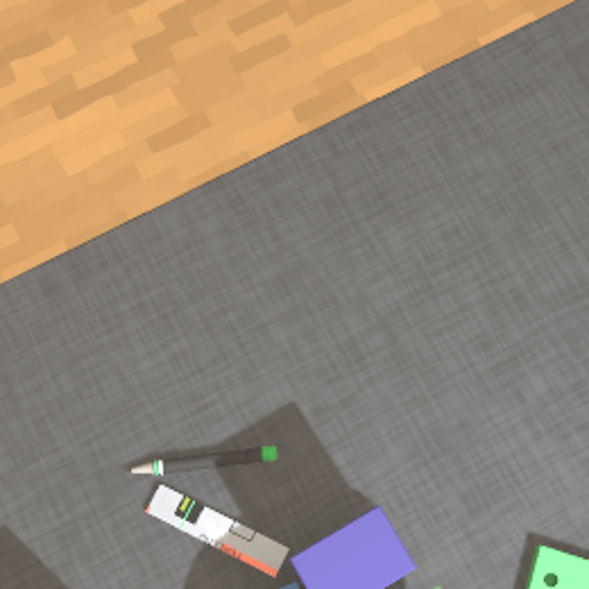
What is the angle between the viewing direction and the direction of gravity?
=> roughly 18 degrees
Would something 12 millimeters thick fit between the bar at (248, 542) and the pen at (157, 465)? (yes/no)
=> no
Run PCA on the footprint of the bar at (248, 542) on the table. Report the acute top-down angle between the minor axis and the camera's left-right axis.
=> roughly 60 degrees
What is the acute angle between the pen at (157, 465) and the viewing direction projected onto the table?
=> roughly 87 degrees
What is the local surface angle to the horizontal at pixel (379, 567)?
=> roughly 0 degrees
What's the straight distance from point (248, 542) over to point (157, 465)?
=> roughly 66 millimeters
